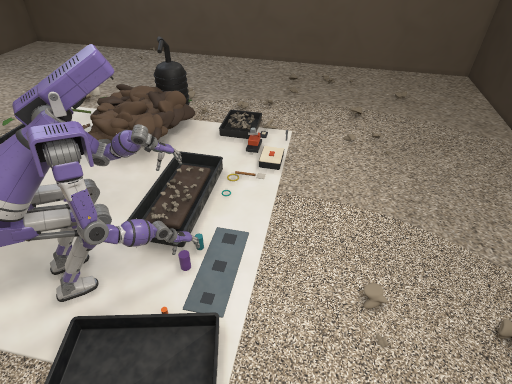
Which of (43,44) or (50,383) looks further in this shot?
(43,44)

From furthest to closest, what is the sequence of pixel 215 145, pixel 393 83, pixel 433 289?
pixel 393 83 → pixel 215 145 → pixel 433 289

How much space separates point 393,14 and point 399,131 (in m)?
1.793

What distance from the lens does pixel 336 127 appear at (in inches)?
119.05

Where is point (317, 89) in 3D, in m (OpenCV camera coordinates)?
(0.684, -1.140, 3.716)

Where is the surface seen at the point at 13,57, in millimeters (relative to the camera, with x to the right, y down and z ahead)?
(-3179, -1763, 4383)

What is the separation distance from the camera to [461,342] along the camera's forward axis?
1474mm

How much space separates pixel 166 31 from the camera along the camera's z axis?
14.864ft

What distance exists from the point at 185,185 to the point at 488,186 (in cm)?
212.0

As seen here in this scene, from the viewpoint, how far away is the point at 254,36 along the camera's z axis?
4341 millimetres

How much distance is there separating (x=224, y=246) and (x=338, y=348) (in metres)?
0.777

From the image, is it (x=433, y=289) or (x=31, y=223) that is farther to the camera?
(x=433, y=289)

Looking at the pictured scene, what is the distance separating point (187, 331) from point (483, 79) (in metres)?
4.064

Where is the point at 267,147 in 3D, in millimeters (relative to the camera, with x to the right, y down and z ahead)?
(90, -346, 2603)

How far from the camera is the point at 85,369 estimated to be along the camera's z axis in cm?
134.3

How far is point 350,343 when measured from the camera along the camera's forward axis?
146.1 cm

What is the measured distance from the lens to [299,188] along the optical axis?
231.4 cm

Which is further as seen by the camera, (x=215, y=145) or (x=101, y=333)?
(x=215, y=145)

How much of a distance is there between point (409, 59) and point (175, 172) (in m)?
3.374

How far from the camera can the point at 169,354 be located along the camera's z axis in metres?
1.396

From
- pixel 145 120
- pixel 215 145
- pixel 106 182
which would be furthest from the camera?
pixel 215 145

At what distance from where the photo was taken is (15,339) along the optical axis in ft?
4.730

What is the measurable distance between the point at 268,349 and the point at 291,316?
19.2cm
